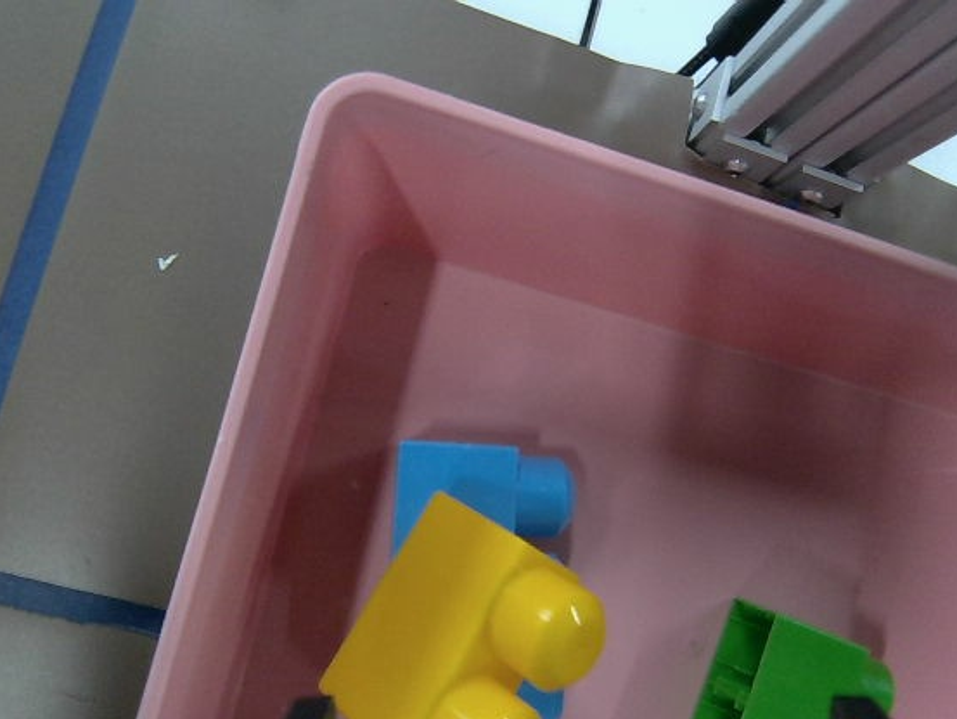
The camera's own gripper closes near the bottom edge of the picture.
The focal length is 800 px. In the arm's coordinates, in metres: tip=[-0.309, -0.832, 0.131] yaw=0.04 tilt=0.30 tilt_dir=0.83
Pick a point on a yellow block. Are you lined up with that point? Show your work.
Yellow block: at (471, 614)
Going straight down, the gripper lands at: (551, 672)
Offset right in the picture ≈ -0.018 m
Offset up in the picture ≈ 0.013 m
Picture right, in the arm's axes = (cos(yaw), sin(yaw)) = (cos(0.04), sin(0.04)) = (0.999, 0.040)
Picture up, in the arm's axes = (-sin(yaw), cos(yaw)) = (-0.040, 0.999)
Move = offset right · picture right + offset up · picture up = -0.018 · (0.999, 0.040) + 0.013 · (-0.040, 0.999) = (-0.019, 0.012) m
Goal = tip + move = (-0.309, -0.832) + (-0.019, 0.012) = (-0.328, -0.820) m
Distance to move = √((-0.019)² + 0.012²) = 0.022 m
Lined up (within 0.02 m)? 0.022 ≥ 0.02, so no
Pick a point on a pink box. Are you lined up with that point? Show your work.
Pink box: at (809, 420)
Going straight down, the gripper lands at: (551, 672)
Offset right in the picture ≈ 0.125 m
Offset up in the picture ≈ 0.069 m
Picture right, in the arm's axes = (cos(yaw), sin(yaw)) = (cos(0.04), sin(0.04)) = (0.999, 0.040)
Picture up, in the arm's axes = (-sin(yaw), cos(yaw)) = (-0.040, 0.999)
Move = offset right · picture right + offset up · picture up = 0.125 · (0.999, 0.040) + 0.069 · (-0.040, 0.999) = (0.122, 0.074) m
Goal = tip + move = (-0.309, -0.832) + (0.122, 0.074) = (-0.187, -0.758) m
Distance to move = √(0.122² + 0.074²) = 0.143 m
Lined up (within 0.02 m)? 0.143 ≥ 0.02, so no
